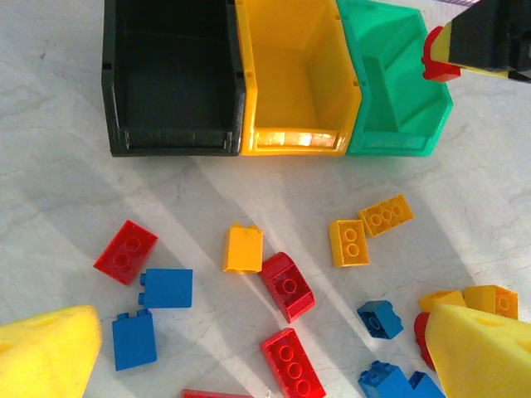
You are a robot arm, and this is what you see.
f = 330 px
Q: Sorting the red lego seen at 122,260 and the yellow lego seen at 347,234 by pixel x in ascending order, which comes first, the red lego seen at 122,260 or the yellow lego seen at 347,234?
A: the red lego
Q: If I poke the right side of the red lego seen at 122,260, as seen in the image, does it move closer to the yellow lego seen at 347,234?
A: no
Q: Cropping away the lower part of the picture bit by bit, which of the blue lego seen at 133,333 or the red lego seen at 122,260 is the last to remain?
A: the red lego
